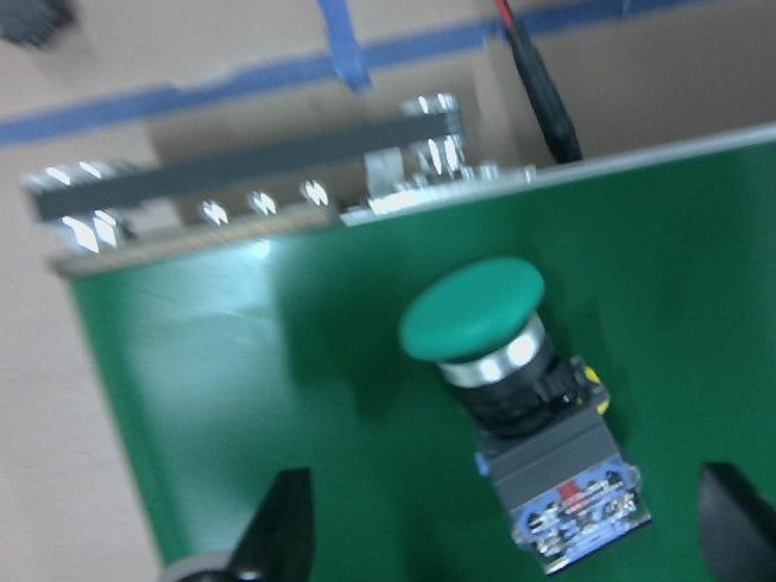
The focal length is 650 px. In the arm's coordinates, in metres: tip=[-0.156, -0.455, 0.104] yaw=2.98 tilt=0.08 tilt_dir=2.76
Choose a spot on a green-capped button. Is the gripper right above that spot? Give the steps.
Green-capped button: at (476, 309)
Going straight down, the gripper lands at: (490, 447)
Error right in the picture ≈ -0.003 m
Error up in the picture ≈ 0.040 m
Picture right, in the arm's axes = (cos(yaw), sin(yaw)) = (cos(2.98), sin(2.98)) = (-0.987, 0.161)
Picture up, in the arm's axes = (-sin(yaw), cos(yaw)) = (-0.161, -0.987)
Move = error right · picture right + error up · picture up = -0.003 · (-0.987, 0.161) + 0.040 · (-0.161, -0.987) = (-0.003, -0.040) m
Goal = tip + move = (-0.156, -0.455) + (-0.003, -0.040) = (-0.159, -0.495) m
Length of the move = √((-0.003)² + (-0.040)²) = 0.040 m
Lined up (within 0.02 m)? 0.040 ≥ 0.02, so no
